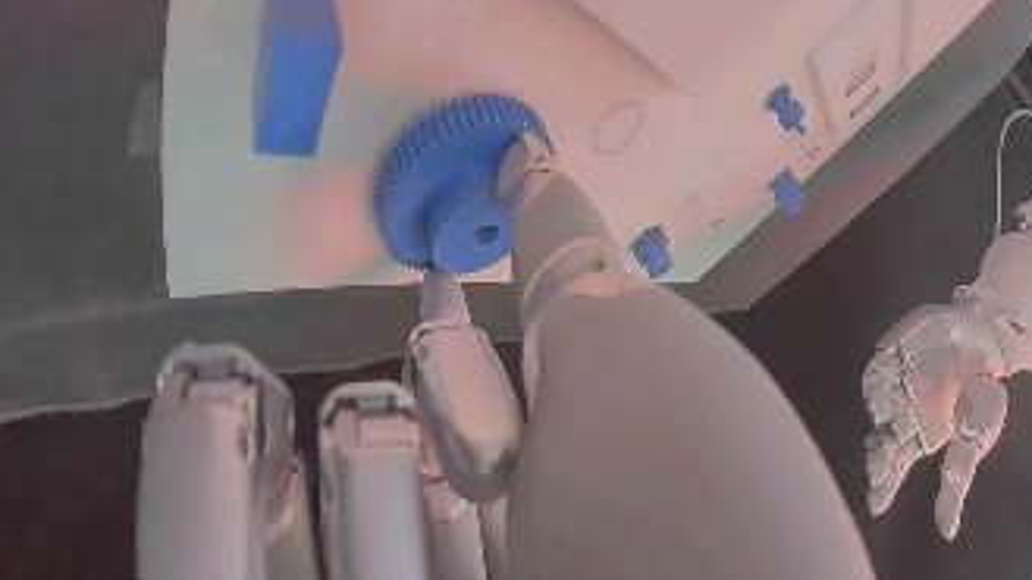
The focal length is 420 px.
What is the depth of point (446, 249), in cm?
12.5
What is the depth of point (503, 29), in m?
0.098
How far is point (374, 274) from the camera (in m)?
0.154
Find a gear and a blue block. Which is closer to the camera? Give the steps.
Gear: pixel (453, 180), depth ≈ 11.5 cm
Blue block: pixel (296, 58), depth ≈ 5.4 cm
Comparison: 5.4 < 11.5
Closer to the camera: blue block
